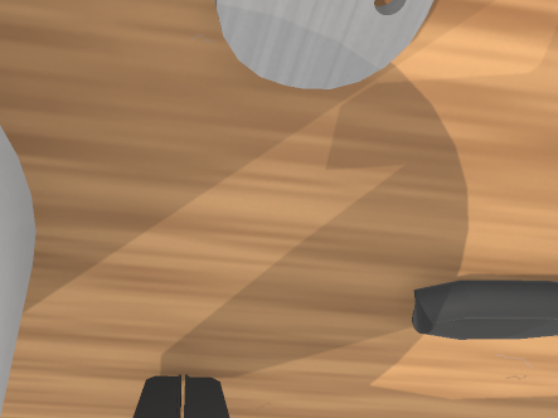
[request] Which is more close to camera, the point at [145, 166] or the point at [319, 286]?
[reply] the point at [145, 166]
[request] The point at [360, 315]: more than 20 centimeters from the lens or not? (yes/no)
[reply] no
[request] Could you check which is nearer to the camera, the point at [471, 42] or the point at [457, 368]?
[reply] the point at [471, 42]
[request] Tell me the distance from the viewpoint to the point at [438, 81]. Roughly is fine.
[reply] 9 centimeters
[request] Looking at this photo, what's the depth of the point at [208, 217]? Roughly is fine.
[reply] 10 centimeters
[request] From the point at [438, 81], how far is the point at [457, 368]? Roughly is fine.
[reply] 7 centimeters
